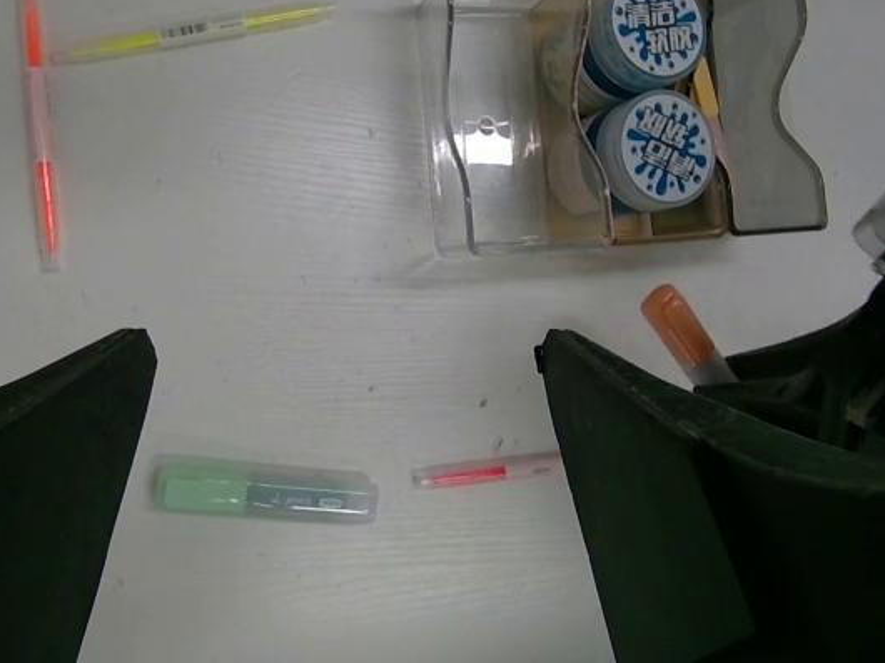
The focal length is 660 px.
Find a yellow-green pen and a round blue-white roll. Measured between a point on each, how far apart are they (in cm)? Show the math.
Yellow-green pen: pixel (227, 27), depth ≈ 36.0 cm
Round blue-white roll: pixel (647, 29), depth ≈ 34.9 cm
Gap in the image plane ≈ 22.7 cm
Depth gap = 36.0 − 34.9 = 1.1 cm
Total distance = √(gap in the image plane² + depth gap²) = √(22.7² + 1.1²) = 22.7 cm
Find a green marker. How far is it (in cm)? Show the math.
Pixel: (191, 486)
Edge pixels: (155, 483), (377, 497)
Apparent span = √((377 − 155)² + (497 − 483)²) = 222 px
True span ≈ 12.0 cm
Depth = focal length × true span ÷ apparent span = 660 × 12.0 ÷ 222 = 35.7 cm
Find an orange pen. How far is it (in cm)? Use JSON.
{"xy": [39, 112], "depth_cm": 33.0}
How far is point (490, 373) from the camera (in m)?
0.392
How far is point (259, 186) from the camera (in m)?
0.361
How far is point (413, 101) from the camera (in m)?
0.388
